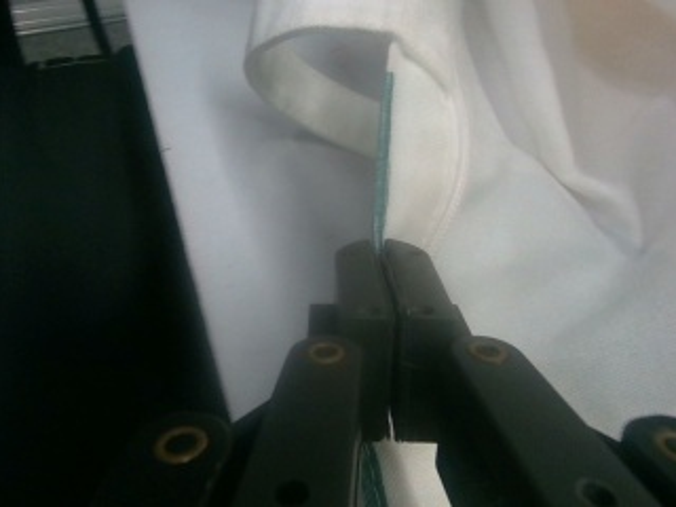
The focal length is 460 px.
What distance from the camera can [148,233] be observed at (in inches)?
9.07

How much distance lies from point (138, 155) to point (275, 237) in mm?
128

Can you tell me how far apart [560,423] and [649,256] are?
154 mm

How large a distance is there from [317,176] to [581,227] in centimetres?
10.7

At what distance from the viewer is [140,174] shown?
247 millimetres

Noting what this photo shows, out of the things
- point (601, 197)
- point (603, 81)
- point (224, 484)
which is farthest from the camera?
point (603, 81)

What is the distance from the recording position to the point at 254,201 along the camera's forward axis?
0.583 feet

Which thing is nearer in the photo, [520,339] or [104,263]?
[520,339]

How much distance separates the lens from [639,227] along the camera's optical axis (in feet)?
0.606

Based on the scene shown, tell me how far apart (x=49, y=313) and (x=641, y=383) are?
239 mm

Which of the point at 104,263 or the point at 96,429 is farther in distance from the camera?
the point at 104,263

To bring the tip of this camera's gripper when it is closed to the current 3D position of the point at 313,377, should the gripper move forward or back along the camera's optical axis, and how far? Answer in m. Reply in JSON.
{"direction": "back", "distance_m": 0.046}

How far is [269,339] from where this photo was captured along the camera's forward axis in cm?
15.7

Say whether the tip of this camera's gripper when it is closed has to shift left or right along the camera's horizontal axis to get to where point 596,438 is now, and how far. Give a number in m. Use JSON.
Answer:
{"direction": "right", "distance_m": 0.022}

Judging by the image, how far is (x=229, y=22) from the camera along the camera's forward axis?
0.216 metres

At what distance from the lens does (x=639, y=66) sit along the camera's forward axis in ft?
0.711

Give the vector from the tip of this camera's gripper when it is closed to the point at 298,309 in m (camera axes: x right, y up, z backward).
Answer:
(-0.022, -0.013, -0.049)

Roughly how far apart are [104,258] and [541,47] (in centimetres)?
22.3

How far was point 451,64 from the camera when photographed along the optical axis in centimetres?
14.0

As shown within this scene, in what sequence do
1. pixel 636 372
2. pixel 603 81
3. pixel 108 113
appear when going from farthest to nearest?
1. pixel 108 113
2. pixel 603 81
3. pixel 636 372

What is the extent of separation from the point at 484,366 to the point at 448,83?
0.097m

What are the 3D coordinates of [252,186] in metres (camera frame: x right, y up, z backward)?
(-0.034, 0.026, -0.180)

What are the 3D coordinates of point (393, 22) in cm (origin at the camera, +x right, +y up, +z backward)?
(1.5, 6.3, -12.5)

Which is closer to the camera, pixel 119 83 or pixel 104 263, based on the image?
pixel 104 263

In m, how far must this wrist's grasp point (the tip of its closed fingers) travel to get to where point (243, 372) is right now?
0.065

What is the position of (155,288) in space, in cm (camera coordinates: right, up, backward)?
(-8.7, -1.7, -21.7)

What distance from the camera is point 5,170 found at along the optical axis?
0.242 m
